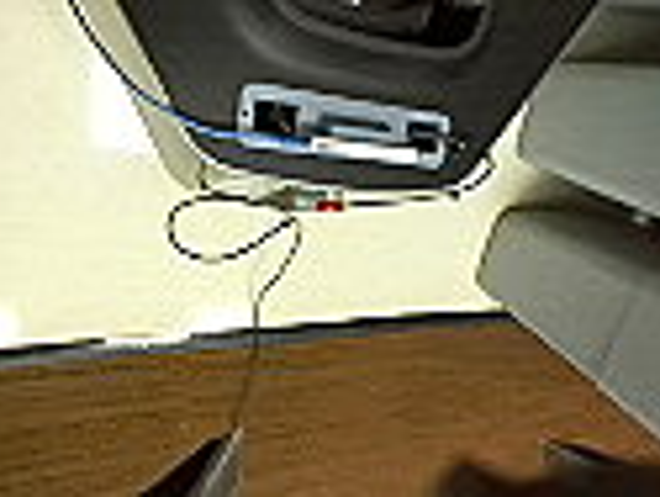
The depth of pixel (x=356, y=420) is 1178 millimetres.
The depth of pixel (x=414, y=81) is 479 millimetres.
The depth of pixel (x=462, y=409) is 1308 millimetres.
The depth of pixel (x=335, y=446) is 1183 millimetres.
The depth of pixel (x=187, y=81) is 396 millimetres.
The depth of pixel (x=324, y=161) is 458 millimetres.
